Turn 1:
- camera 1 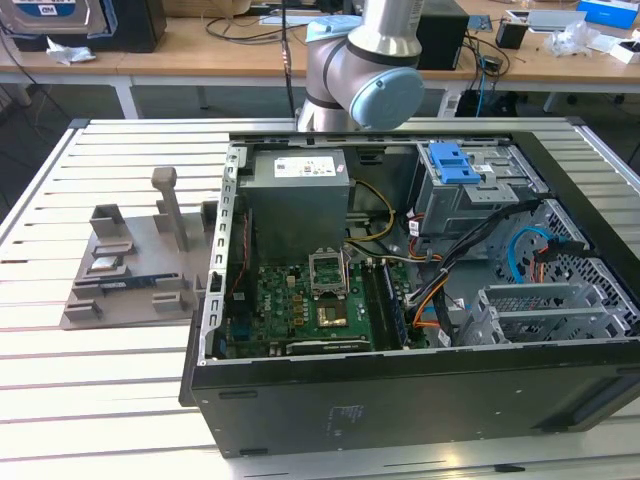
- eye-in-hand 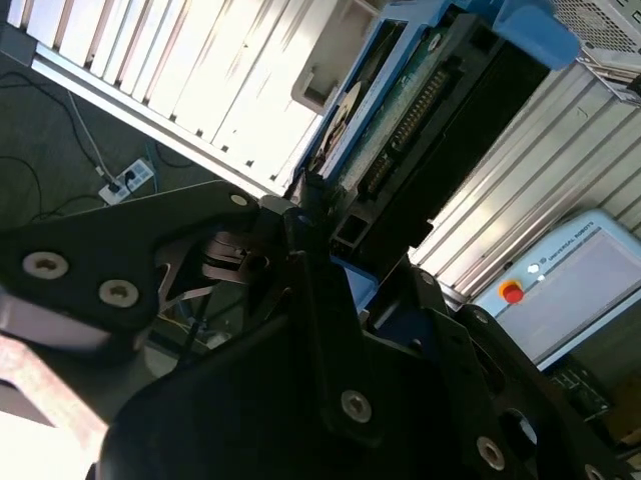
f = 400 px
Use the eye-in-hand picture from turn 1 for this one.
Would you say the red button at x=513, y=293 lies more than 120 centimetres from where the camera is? no
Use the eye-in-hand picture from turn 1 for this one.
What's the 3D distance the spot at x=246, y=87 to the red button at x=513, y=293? ~50.0 centimetres
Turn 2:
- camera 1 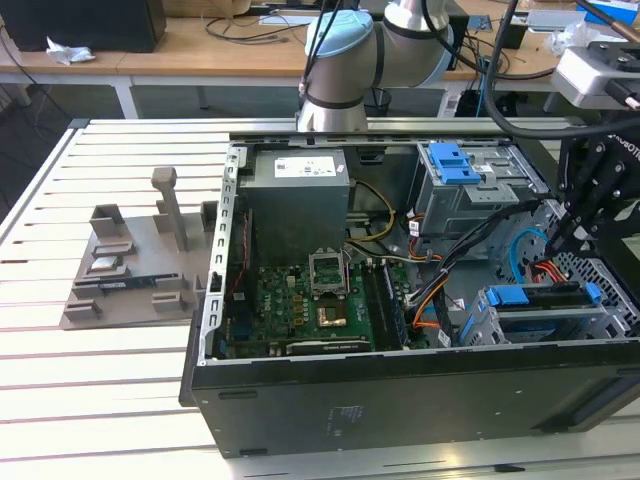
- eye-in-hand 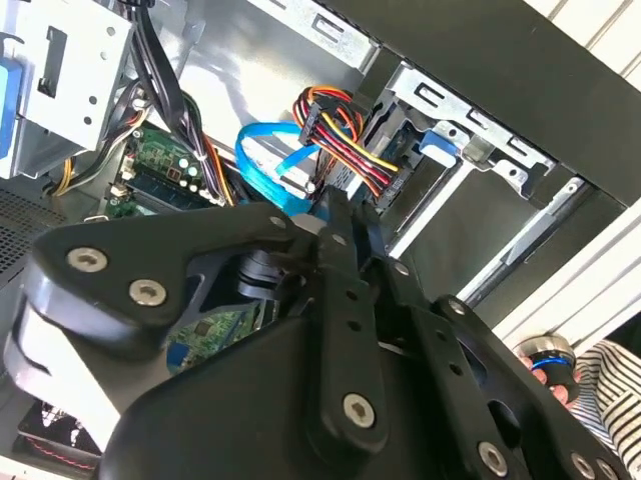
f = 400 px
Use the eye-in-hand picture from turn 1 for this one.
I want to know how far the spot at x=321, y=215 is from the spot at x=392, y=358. ~5.6 centimetres
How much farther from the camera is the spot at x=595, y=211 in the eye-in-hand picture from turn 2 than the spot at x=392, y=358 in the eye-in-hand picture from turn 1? 8.3 centimetres
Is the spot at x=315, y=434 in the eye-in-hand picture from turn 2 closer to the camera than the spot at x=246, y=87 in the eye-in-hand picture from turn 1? yes
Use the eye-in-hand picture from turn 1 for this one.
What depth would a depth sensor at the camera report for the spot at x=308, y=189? ~14.5 centimetres
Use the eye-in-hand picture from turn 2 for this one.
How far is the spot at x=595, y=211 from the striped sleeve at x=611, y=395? ~67.5 centimetres
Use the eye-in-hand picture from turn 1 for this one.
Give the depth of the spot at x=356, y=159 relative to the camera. ~13.3 centimetres
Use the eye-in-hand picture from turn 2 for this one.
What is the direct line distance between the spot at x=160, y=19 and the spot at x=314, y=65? ~11.7 centimetres
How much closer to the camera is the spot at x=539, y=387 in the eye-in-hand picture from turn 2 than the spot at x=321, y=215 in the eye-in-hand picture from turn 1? 3.2 centimetres
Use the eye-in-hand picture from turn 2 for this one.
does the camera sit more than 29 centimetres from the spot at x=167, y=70 no
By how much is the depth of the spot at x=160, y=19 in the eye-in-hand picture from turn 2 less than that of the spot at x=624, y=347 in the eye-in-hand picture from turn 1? 162.1 centimetres
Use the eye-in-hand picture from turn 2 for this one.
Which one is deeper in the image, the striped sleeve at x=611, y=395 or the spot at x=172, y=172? the striped sleeve at x=611, y=395
